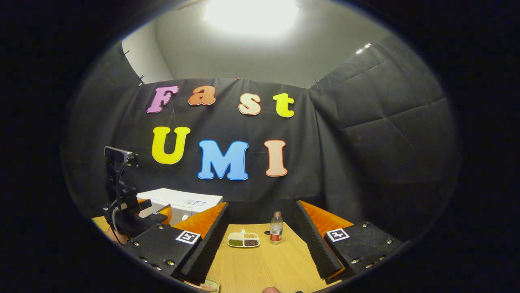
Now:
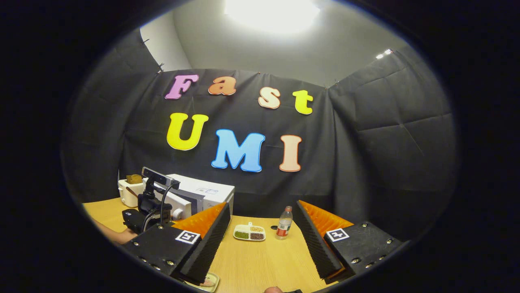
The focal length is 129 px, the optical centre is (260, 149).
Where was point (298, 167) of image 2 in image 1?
[285, 171]
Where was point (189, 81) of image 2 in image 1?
[169, 93]
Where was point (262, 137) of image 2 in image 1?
[245, 145]
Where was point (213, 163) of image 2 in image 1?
[200, 175]
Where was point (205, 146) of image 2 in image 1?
[190, 158]
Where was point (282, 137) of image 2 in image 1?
[266, 143]
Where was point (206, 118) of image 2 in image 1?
[188, 130]
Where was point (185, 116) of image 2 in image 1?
[167, 130]
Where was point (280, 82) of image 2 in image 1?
[260, 87]
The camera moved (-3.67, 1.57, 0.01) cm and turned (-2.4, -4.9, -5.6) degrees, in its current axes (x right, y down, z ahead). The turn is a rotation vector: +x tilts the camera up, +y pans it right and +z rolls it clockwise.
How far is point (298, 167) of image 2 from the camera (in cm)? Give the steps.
In image 1: (285, 171)
Lens distortion: small
With the camera's turn undone = (285, 171) rotated by (2.4, 4.9, 5.6) degrees = (294, 169)
Parallax in x = 294 − 298 = -4 px, too small to triangulate
Depth by eye ≈ 90.4 cm
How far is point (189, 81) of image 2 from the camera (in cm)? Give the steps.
In image 1: (169, 93)
Lens distortion: too large to triangulate
Depth by eye ≈ 93.5 cm
